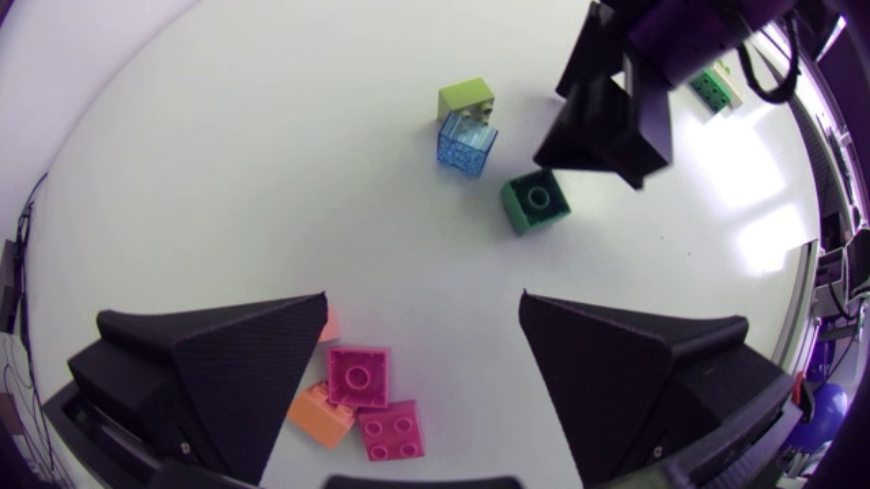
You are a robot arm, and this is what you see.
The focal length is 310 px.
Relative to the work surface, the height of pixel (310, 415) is 3.1 centimeters.
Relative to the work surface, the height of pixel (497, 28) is 0.0 centimeters.
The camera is 18.2 centimeters above the work surface.
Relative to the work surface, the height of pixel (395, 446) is 2.0 centimeters.
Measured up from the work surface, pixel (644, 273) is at 0.0 centimeters.
